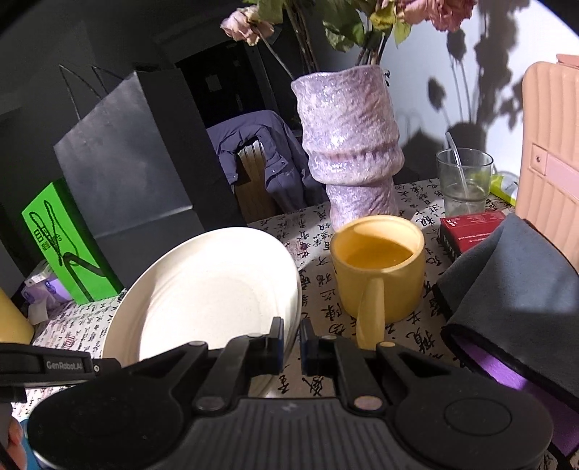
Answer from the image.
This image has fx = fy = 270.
depth of pixel column 448, row 251
Measure in millimetres.
Answer:
approximately 312 mm
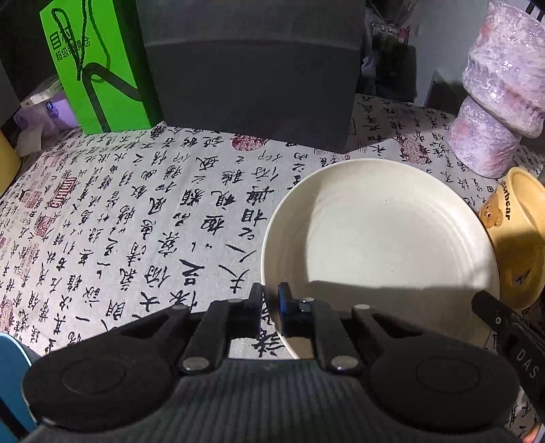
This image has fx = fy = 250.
depth of pixel column 284, row 253
Measure in millimetres.
Answer:
approximately 195 mm
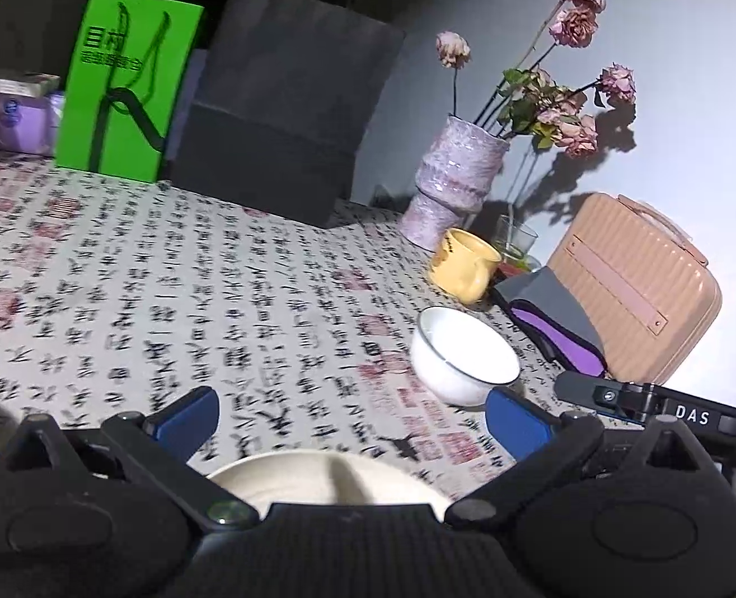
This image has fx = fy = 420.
depth of pixel column 552, row 192
Measure in millimetres.
Answer:
approximately 951 mm
